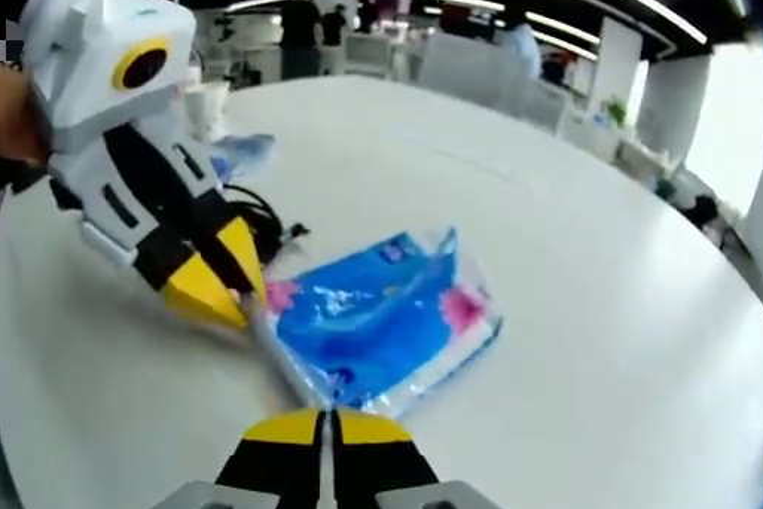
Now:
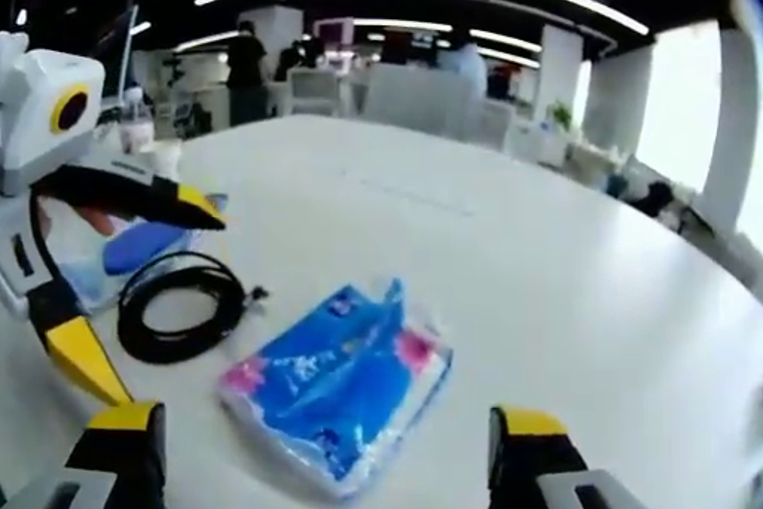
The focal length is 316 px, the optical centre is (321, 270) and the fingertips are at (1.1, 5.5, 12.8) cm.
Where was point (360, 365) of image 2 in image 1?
[394, 309]
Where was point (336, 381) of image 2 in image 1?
[366, 319]
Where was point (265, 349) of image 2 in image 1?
[301, 276]
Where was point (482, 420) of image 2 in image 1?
[520, 397]
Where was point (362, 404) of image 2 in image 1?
[389, 349]
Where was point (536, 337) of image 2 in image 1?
[582, 320]
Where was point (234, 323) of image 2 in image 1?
[271, 256]
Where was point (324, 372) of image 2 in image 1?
[359, 310]
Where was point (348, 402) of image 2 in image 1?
[375, 344]
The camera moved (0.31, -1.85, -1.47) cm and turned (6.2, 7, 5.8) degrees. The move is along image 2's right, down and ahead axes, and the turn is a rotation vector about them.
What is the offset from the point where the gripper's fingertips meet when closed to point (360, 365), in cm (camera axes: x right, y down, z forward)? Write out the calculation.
Same point in image 1: (394, 309)
Lens distortion: too large to triangulate
Depth by eye: about 17.1 cm
Right of the camera: about 2.2 cm
Down from the camera: about 5.3 cm
Offset = (right, down, depth) - fingertips = (2.2, 5.3, 17.1) - (1.1, 5.5, 12.8) = (1.1, -0.2, 4.3) cm
Between the fingers? no
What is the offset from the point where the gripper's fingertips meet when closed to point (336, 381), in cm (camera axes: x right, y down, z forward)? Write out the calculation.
Same point in image 1: (366, 319)
Lens distortion: too large to triangulate
Depth by eye: about 16.0 cm
Right of the camera: about 0.8 cm
Down from the camera: about 5.9 cm
Offset = (right, down, depth) - fingertips = (0.8, 5.9, 16.0) - (1.1, 5.5, 12.8) = (-0.3, 0.4, 3.2) cm
Between the fingers? no
